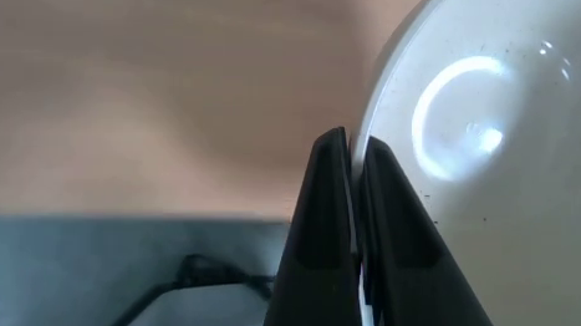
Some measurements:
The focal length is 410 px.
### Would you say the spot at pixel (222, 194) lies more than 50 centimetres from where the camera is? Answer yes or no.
No.

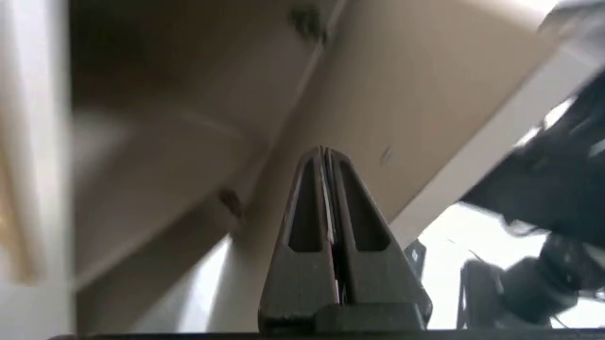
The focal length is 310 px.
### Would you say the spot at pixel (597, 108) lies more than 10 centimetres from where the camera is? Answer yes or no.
Yes.

